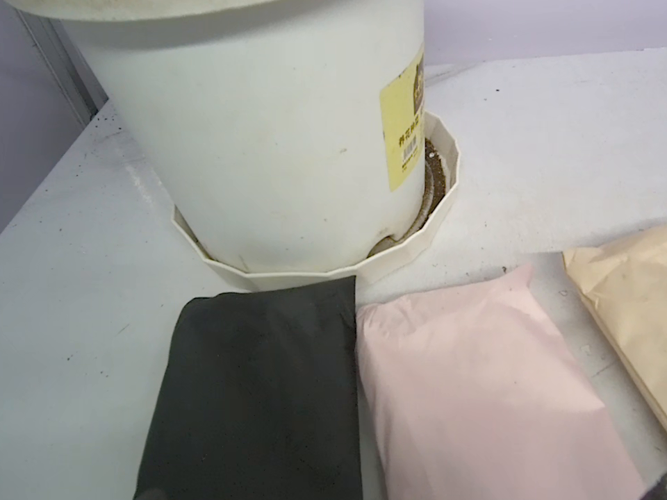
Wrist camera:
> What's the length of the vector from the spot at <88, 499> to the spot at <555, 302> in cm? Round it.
21 cm
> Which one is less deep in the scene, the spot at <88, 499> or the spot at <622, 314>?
the spot at <622, 314>
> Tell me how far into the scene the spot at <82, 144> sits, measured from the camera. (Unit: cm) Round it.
39 cm
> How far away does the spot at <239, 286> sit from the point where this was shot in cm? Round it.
25 cm
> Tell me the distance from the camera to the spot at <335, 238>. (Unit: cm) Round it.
21 cm
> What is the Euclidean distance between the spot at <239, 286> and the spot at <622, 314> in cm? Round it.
18 cm
